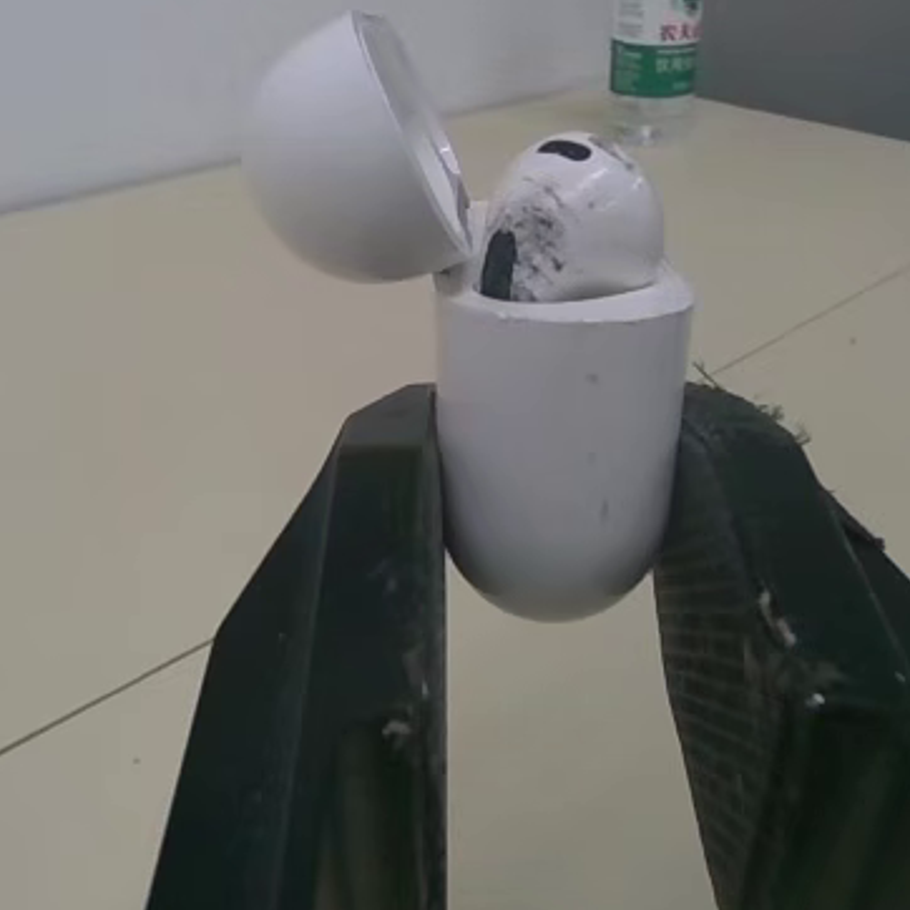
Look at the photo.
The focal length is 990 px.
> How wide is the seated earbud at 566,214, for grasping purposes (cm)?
1.4 centimetres
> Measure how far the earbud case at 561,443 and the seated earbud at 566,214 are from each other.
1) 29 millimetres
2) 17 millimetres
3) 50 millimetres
2) 17 millimetres
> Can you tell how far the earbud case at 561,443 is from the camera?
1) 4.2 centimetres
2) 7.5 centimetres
2) 7.5 centimetres
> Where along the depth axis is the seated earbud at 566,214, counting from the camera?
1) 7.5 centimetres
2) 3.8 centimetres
1) 7.5 centimetres
